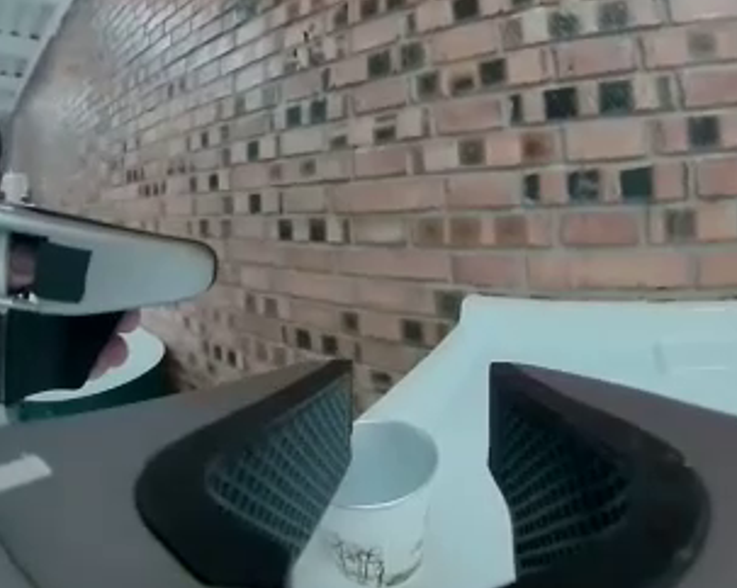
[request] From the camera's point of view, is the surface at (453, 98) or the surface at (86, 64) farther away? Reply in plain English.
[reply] Of the surface at (86, 64) and the surface at (453, 98), the camera is farther from the surface at (86, 64).
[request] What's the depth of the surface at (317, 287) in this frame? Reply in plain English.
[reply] From the viewpoint of this photo, the surface at (317, 287) is 774 mm away.
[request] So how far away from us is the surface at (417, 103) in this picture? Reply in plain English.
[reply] The camera depth at the surface at (417, 103) is 538 mm.
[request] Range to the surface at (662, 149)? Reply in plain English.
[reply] Along the camera's viewing axis, the surface at (662, 149) is 360 mm out.
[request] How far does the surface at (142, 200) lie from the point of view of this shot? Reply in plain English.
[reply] The distance from the camera to the surface at (142, 200) is 1185 mm.
